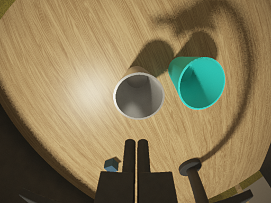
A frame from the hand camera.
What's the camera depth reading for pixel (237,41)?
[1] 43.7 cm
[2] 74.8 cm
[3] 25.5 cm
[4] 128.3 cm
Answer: 3
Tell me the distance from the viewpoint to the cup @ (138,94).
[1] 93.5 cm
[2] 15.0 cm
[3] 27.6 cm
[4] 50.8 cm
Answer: 3
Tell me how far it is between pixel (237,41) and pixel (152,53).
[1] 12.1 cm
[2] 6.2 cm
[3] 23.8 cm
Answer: 3
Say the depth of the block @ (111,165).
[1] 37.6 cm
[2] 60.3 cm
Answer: 1
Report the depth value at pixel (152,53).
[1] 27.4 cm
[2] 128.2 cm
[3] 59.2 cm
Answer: 1
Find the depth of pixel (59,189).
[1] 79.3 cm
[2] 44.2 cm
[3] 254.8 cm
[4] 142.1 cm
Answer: 2
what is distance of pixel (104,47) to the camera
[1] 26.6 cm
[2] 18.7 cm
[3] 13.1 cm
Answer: 1
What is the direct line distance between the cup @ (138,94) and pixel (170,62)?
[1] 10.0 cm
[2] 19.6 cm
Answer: 1
